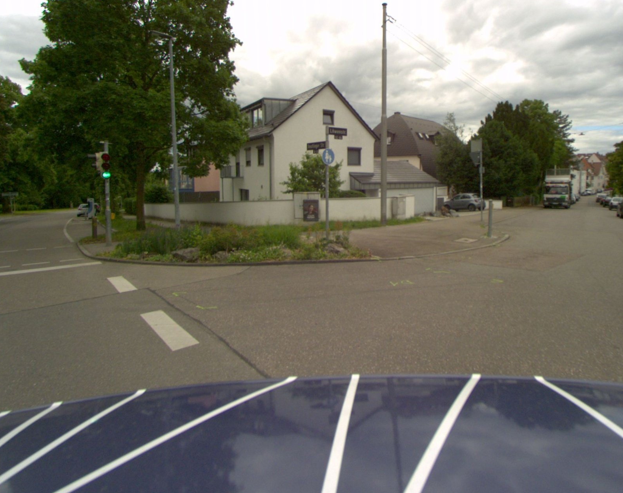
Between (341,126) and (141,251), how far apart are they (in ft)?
57.8

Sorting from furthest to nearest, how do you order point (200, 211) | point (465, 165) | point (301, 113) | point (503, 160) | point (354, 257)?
point (465, 165) > point (503, 160) > point (301, 113) > point (200, 211) > point (354, 257)

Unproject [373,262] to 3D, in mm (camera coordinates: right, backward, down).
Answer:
(1466, -8247, 359)

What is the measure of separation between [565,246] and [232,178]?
2272 centimetres

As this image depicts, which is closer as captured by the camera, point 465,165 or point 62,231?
point 62,231

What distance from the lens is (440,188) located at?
33073 millimetres

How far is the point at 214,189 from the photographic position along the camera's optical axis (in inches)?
1700

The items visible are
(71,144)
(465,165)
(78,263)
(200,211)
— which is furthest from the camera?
(465,165)

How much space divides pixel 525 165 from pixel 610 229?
19758 mm

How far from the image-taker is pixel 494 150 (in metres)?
31.5

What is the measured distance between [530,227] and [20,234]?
27096 millimetres

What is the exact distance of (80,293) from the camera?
23.2ft

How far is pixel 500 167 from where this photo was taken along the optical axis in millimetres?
30324

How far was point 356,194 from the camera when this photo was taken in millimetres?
22822

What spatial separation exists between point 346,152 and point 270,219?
34.8 ft

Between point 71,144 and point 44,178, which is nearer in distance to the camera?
point 71,144

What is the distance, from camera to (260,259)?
8234mm

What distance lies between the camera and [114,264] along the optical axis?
966 centimetres

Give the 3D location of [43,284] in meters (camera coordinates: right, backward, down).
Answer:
(-5.25, -8.06, 0.68)

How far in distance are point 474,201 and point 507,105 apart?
18977 millimetres

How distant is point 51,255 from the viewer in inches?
497

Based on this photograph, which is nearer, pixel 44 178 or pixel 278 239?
pixel 278 239

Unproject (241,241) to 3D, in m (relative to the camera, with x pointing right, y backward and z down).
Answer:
(-1.72, -9.44, -0.15)
